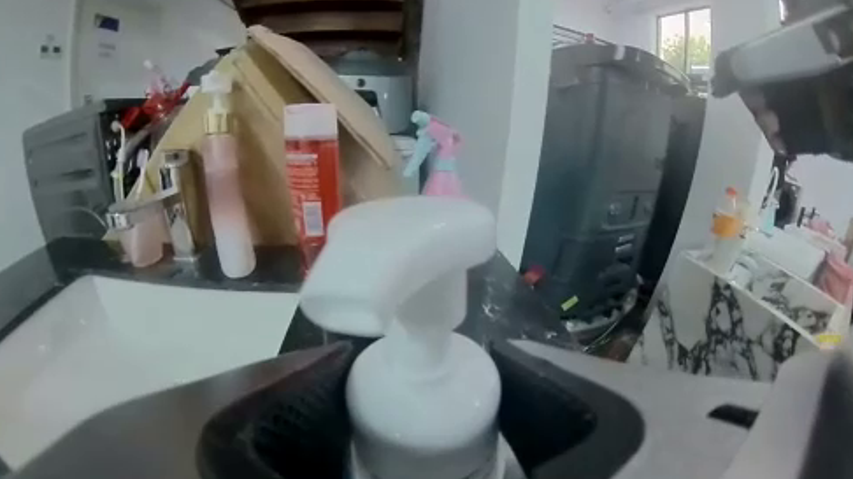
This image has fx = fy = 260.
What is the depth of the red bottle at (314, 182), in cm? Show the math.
Real span ≈ 5.4 cm
Edges: (290, 184), (339, 181)
Span in the image = √((339 − 290)² + (184 − 181)²) = 49 px
Depth = focal length × real span / span in the image = 260 × 5.4 / 49 = 28.7 cm
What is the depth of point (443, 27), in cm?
129.9
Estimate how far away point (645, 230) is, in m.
0.85
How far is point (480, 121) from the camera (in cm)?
80.5
